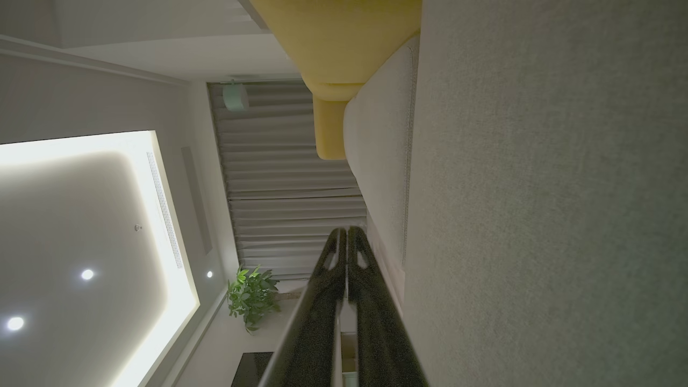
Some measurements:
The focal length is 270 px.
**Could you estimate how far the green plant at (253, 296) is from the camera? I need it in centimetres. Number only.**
344.6

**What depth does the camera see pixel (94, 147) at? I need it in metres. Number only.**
2.060

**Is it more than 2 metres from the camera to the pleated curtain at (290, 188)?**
Yep.

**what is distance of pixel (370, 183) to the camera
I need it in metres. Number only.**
0.923

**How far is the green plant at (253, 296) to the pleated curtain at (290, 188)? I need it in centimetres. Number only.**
156.7

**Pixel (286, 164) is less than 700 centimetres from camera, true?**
Yep.

